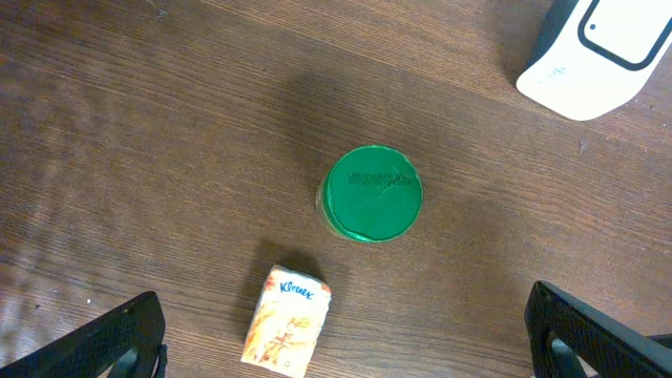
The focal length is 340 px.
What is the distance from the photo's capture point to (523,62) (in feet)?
1.170

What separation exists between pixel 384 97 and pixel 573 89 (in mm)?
177

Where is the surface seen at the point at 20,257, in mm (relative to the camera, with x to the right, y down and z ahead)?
(-253, 55, 270)

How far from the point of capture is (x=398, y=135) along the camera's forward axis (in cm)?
32.7

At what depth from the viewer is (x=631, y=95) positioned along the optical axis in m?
0.300

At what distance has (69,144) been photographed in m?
0.285

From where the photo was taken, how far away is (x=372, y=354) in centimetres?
29.9

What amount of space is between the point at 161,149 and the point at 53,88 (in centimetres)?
10.4

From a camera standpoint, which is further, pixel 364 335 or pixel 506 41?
pixel 506 41

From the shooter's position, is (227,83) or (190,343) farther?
(227,83)

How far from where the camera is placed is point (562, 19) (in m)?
0.305

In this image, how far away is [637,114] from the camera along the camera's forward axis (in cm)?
36.9

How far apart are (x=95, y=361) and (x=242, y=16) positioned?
32.3cm

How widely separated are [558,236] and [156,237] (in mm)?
376

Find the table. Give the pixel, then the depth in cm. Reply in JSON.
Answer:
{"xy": [347, 328], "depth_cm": 29.8}

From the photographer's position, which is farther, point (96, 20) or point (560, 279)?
point (560, 279)

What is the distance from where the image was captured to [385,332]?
0.993ft

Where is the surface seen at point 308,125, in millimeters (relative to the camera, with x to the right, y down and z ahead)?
(-26, -59, 316)
